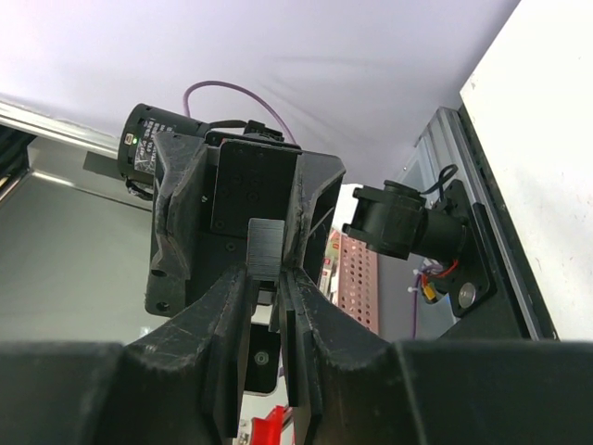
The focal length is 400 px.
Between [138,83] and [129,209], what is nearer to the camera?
[138,83]

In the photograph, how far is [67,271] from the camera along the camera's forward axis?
309.9 centimetres

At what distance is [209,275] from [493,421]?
0.646 ft

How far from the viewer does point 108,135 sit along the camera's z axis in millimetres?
820

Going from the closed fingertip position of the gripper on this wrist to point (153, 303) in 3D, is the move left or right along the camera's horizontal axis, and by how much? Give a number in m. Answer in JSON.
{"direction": "left", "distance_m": 0.065}

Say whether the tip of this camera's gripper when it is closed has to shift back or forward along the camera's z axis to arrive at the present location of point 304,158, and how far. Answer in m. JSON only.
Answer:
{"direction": "forward", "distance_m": 0.046}

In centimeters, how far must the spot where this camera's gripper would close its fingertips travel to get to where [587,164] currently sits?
37.6

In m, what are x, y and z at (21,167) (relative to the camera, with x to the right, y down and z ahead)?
(-2.488, -0.500, 3.472)

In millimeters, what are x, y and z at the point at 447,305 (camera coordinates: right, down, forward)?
(196, 108, 534)

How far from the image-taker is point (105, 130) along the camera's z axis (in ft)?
2.689

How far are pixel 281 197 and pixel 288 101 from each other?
1.882 feet

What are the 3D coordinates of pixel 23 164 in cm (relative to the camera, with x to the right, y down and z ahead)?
(-247.6, -52.6, 348.0)

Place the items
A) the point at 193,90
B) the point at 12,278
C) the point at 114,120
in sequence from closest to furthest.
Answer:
the point at 193,90
the point at 114,120
the point at 12,278

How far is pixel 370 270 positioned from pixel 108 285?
2.933m

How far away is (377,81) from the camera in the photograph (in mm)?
701

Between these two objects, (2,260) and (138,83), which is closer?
(138,83)

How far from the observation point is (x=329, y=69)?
0.691 metres

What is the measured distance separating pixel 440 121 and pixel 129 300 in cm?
302.3

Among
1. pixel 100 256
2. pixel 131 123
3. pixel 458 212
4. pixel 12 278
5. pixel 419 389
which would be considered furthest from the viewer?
pixel 100 256

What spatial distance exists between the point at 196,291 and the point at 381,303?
56.2 centimetres

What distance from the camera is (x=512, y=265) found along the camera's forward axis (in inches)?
17.44

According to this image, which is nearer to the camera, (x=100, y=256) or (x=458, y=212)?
(x=458, y=212)

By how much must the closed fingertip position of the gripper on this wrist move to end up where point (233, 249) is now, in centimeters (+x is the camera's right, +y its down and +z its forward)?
(-2.2, -0.3, 6.5)

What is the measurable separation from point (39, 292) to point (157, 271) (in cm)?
335.4

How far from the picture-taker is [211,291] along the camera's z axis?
0.111 meters

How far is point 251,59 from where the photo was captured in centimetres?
69.1

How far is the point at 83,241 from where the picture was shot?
10.833 feet
